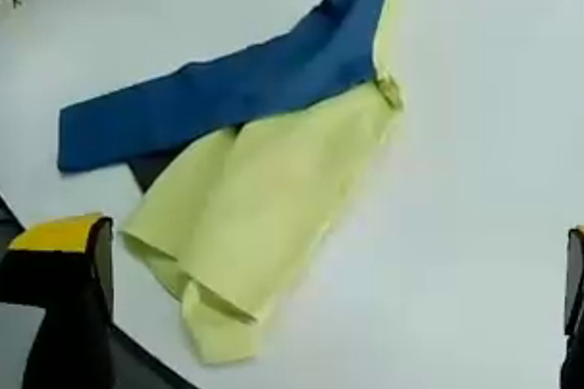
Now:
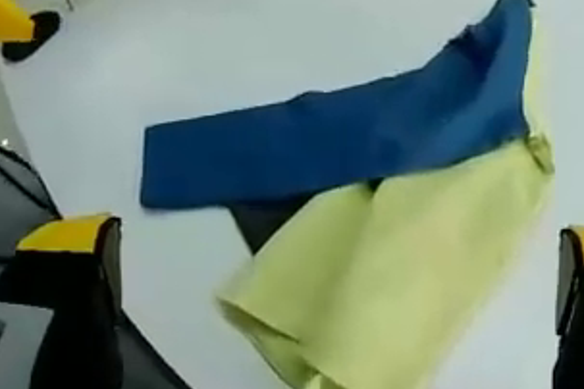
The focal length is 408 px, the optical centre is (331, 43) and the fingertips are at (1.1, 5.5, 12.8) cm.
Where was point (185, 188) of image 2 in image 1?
[93, 152]
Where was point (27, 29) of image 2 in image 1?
out of view
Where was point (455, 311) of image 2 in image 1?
[308, 229]
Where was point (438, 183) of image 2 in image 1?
[291, 123]
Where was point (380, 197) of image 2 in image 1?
[241, 138]
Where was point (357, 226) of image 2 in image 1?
[222, 162]
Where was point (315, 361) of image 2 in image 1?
[193, 273]
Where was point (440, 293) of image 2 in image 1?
[291, 213]
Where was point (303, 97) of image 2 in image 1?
[186, 67]
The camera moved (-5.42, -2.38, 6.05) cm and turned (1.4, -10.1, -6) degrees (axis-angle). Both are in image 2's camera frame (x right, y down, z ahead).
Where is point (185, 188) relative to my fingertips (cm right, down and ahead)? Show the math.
In image 1: (93, 152)
Lens distortion: significant, but it mostly cancels in the depth
With the camera's turn undone = (93, 152) rotated by (-1.4, 10.1, 6) degrees = (171, 133)
Disparity in y = 133 - 188 = -55 px
Pixels from centre = 133 - 43 = 90 px
Depth = (focal length · move down - pixels from centre · move ahead) / disparity = (408 · (-2.38) - 90 · 6.05) / (-55) = (-971.04 - 544.5) / (-55) = -1515.54 / (-55) = 27.6 cm
Right of the camera ≈ -10.9 cm
Down from the camera ≈ 10.8 cm
Offset = (right, down, depth) - fingertips = (-10.9, 10.8, 27.6) - (1.1, 5.5, 12.8) = (-12.0, 5.3, 14.8) cm
Between the fingers? no
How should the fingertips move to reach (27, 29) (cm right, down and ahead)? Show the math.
In image 1: out of view, so can't triangulate
Depth by eye ≈ 15.2 cm
Right of the camera ≈ -14.2 cm
Down from the camera ≈ -0.6 cm
Offset = (right, down, depth) - fingertips = (-14.2, -0.6, 15.2) - (1.1, 5.5, 12.8) = (-15.3, -6.1, 2.4) cm
Between the fingers? no
